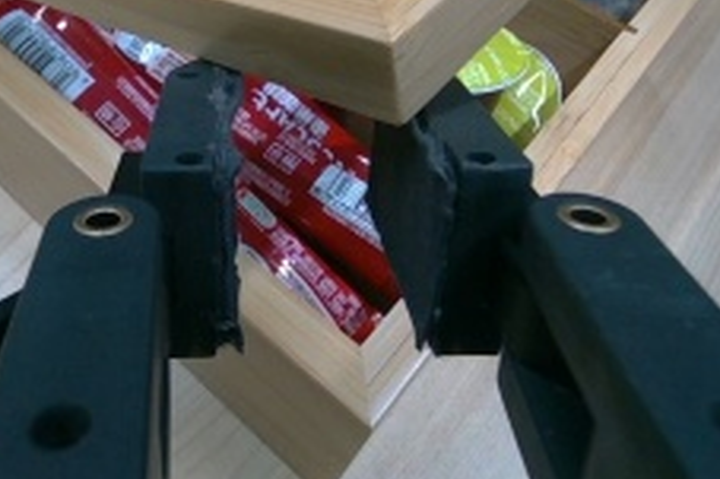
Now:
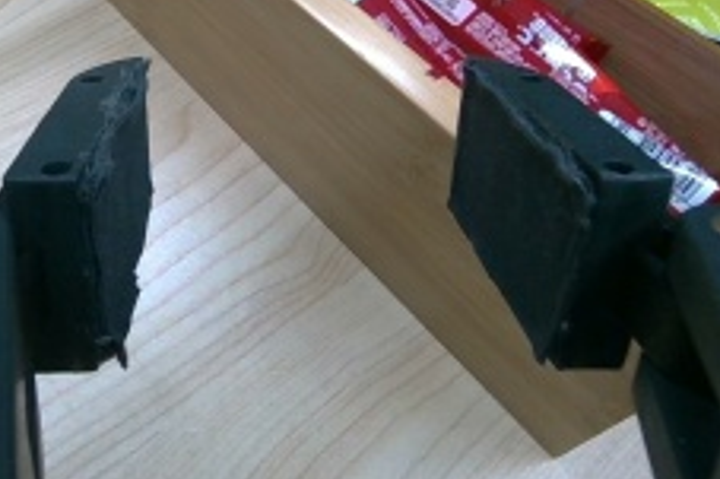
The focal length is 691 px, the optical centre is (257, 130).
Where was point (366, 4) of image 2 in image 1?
[89, 93]
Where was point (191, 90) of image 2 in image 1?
out of view
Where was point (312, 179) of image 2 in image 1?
hidden
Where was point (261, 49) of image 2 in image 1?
[9, 143]
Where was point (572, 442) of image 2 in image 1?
out of view
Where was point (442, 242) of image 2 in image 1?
hidden
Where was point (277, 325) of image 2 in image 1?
hidden
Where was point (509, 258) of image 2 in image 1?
on the gripper
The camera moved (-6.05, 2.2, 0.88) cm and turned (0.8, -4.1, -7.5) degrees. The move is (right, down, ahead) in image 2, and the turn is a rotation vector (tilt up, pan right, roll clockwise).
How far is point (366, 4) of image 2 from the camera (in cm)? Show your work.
Same point in image 1: (89, 93)
Lens distortion: small
Without the rotation = (89, 93) rotated by (-0.8, 4.1, 7.5) degrees = (146, 85)
Shift in x = 146 - 366 = -220 px
Pixels from centre = 146 - 257 = -111 px
Depth = (focal length · move right - pixels from centre · move ahead) / shift = (691 · (-6.05) - (-111) · 0.88) / (-220) = (-4180.55 - (-97.68)) / (-220) = -4082.87 / (-220) = 18.6 cm
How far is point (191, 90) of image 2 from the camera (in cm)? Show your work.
Same point in image 1: out of view, so can't triangulate
Depth by eye ≈ 25.1 cm
